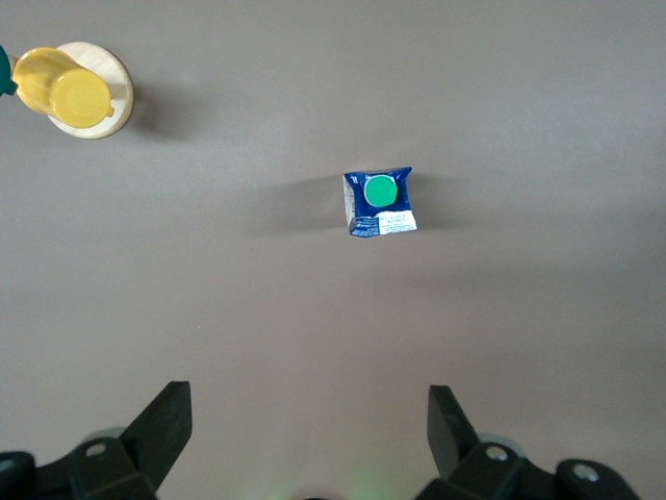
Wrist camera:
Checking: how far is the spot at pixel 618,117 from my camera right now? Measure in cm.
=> roughly 59.0 centimetres
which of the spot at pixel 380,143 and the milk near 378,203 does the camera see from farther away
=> the spot at pixel 380,143
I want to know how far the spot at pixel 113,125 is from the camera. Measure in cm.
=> roughly 57.8 centimetres
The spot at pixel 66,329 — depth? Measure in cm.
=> roughly 65.0 centimetres
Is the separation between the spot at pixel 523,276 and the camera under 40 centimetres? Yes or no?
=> no
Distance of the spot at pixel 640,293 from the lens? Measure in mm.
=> roughly 641 millimetres
